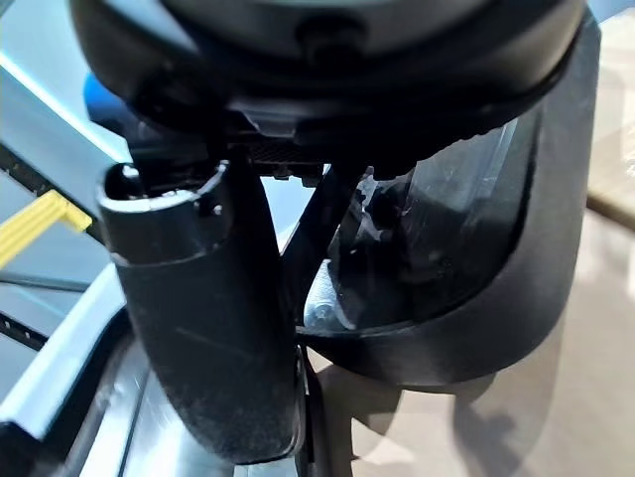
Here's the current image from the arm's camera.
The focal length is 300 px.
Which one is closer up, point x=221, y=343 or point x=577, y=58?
Point x=221, y=343
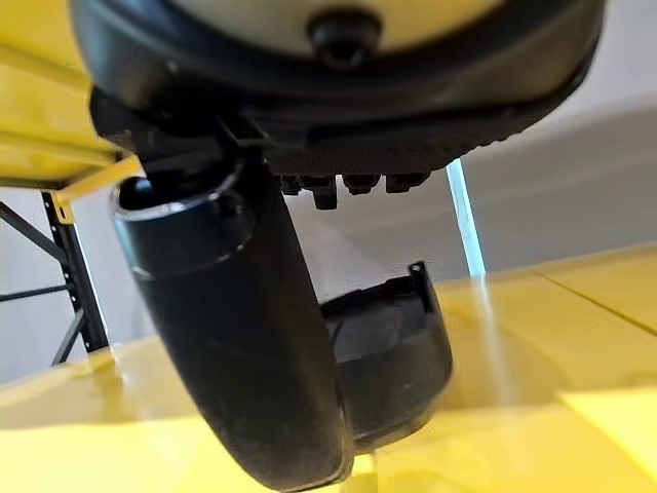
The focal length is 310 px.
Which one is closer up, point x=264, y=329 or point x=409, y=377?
Point x=264, y=329
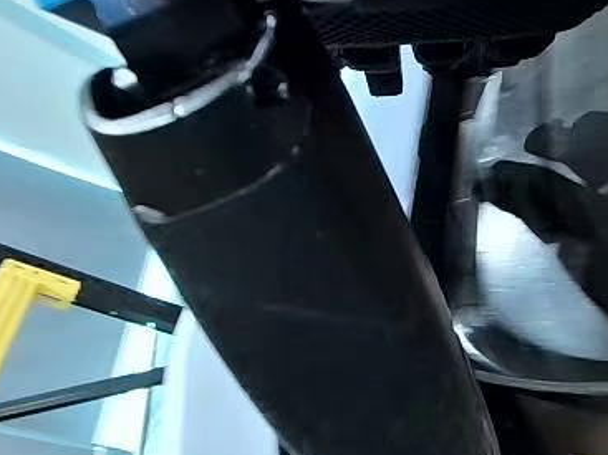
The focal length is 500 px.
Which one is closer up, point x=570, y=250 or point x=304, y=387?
Point x=304, y=387
